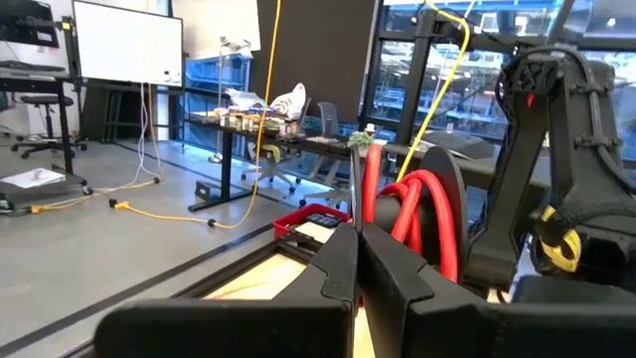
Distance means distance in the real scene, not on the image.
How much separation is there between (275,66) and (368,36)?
3.757ft

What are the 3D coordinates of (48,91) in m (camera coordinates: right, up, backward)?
(-2.322, 0.768, -2.711)

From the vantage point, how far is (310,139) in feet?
7.008

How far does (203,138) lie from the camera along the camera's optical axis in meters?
4.859

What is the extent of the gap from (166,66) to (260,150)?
2.197m

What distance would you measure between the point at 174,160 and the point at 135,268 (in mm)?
2599

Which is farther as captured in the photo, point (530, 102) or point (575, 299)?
point (530, 102)

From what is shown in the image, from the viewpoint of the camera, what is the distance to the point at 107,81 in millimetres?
4102

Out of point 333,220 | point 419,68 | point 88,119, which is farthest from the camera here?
point 88,119

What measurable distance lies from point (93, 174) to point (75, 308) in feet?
7.572

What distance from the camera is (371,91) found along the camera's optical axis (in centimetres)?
343.6

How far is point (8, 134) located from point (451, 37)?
482.8cm

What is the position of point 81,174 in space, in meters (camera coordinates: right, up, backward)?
(-2.521, 0.081, -3.363)

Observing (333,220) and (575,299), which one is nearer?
(575,299)

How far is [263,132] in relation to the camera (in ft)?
7.428

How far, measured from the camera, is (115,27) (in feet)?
12.802

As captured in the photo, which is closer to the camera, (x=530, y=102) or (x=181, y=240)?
(x=530, y=102)

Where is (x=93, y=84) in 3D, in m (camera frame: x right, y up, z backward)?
(-2.801, 1.210, -3.929)

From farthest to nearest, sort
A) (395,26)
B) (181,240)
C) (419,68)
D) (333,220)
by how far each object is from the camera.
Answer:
(395,26) → (333,220) → (181,240) → (419,68)

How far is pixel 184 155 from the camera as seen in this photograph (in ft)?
15.168

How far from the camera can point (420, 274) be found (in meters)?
0.067

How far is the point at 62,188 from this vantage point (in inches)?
109.99

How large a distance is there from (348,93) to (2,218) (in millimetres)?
3085
